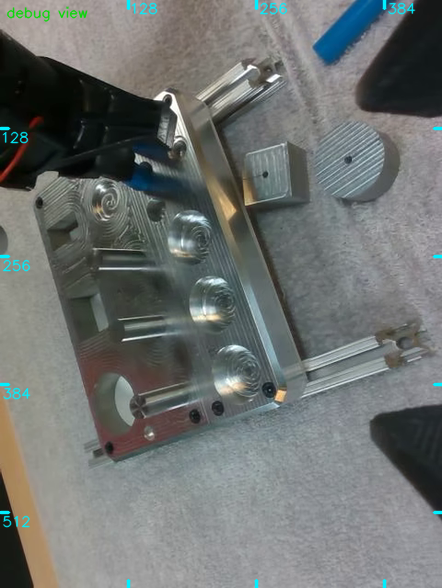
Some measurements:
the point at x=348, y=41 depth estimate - 38.8 centimetres.
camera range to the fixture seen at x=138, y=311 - 43.5 centimetres.
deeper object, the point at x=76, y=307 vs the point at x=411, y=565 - The point at x=76, y=307.
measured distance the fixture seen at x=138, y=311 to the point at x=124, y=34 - 26.5 centimetres.
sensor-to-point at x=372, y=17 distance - 37.7 centimetres.
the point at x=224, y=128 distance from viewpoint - 45.7 centimetres.
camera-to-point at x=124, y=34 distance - 51.8 centimetres.
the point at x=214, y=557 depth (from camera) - 46.7 centimetres.
